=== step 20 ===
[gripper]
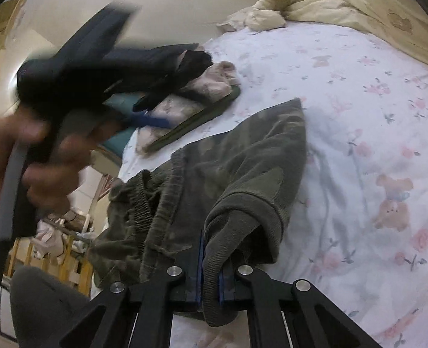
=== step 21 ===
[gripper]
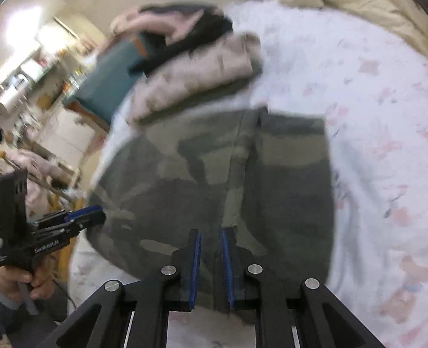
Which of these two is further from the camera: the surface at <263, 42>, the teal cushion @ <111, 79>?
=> teal cushion @ <111, 79>
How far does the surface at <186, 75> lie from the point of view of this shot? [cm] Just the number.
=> 37.2
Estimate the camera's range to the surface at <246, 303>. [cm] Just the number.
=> 6.2
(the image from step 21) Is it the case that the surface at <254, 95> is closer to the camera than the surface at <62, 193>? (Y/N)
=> Y
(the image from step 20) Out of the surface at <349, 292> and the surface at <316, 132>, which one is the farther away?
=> surface at <316, 132>
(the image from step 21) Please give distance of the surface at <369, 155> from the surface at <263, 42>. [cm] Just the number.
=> 39.4
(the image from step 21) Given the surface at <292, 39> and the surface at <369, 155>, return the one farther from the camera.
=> surface at <292, 39>
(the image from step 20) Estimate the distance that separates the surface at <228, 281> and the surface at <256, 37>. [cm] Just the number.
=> 83.5
